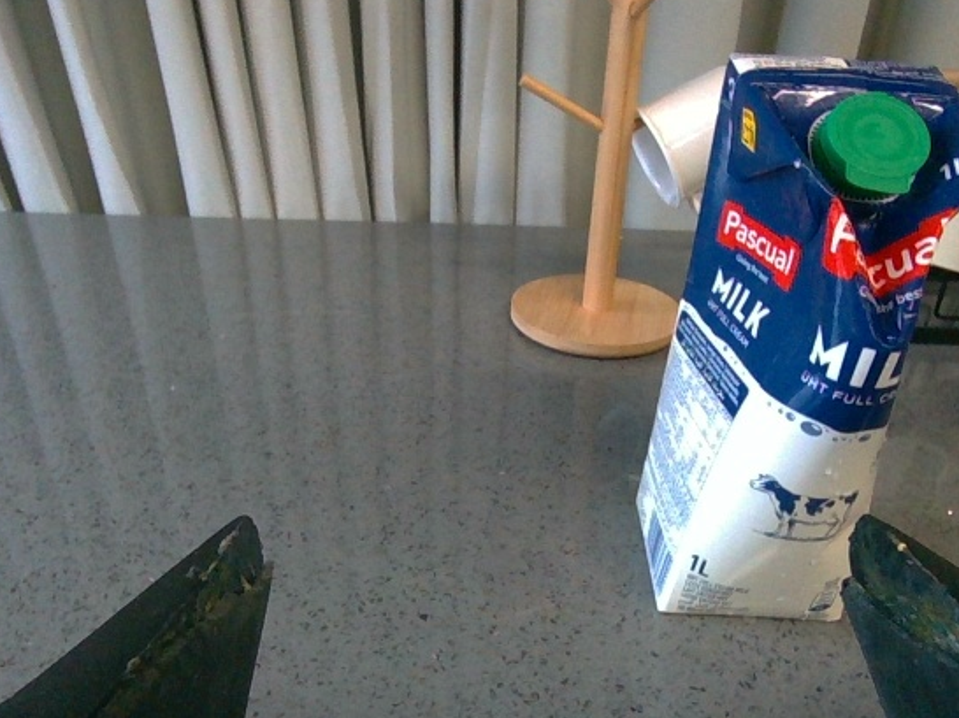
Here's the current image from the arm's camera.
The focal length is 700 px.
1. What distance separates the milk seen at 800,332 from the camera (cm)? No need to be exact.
About 21 cm
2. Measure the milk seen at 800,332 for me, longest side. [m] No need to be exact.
About 0.20 m
